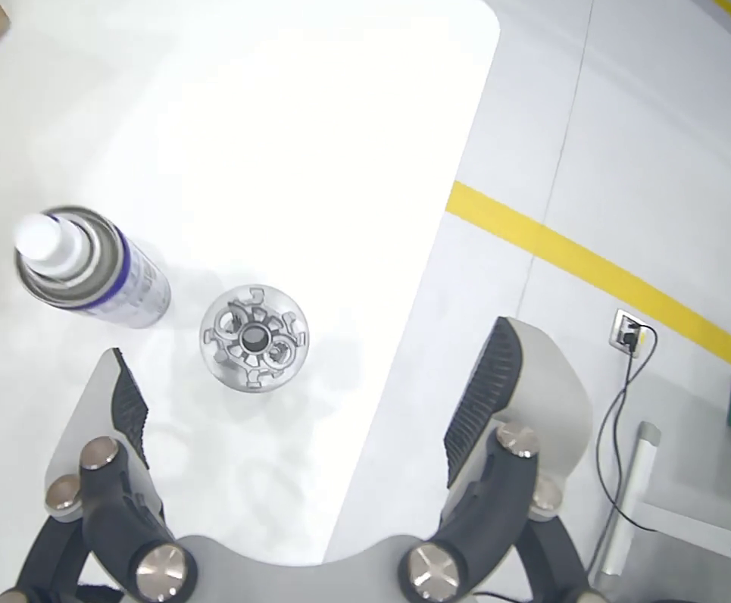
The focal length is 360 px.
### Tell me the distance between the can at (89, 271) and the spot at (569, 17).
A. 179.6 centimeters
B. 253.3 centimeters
A. 179.6 centimeters

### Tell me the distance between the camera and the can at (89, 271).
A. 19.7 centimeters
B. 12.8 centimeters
B. 12.8 centimeters

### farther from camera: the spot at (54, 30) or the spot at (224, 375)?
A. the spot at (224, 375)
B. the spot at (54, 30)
B. the spot at (54, 30)

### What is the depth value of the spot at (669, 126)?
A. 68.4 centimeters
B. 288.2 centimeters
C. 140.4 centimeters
C. 140.4 centimeters

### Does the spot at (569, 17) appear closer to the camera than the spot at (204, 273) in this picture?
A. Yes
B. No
B. No

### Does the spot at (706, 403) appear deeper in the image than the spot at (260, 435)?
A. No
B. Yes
B. Yes

